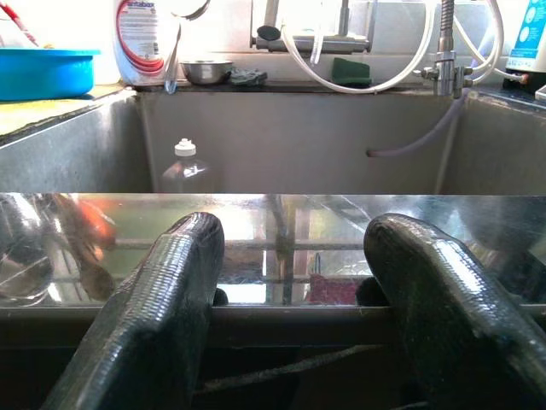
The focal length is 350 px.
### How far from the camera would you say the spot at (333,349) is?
about 9 cm

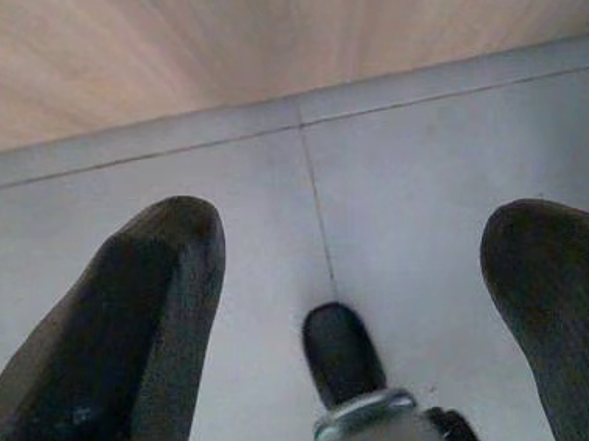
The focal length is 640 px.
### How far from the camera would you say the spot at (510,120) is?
about 65 cm

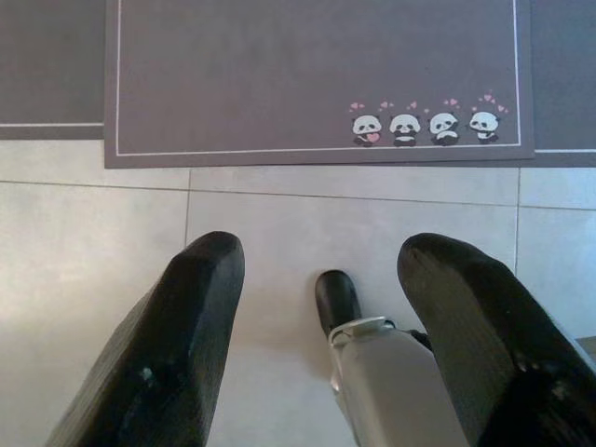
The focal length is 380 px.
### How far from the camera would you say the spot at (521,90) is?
about 62 cm

